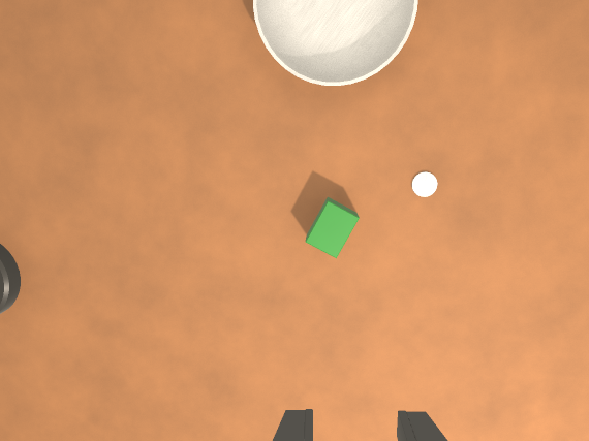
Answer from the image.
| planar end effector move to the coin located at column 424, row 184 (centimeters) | right 9.4 and up 3.5 |
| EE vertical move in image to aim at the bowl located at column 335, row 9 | up |
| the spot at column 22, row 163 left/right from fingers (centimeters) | left 30.3 |
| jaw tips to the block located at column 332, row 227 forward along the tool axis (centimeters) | 27.7 |
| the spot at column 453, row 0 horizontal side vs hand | right |
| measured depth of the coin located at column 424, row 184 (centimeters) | 41.9 |
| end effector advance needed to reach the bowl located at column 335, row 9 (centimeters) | 31.3 |
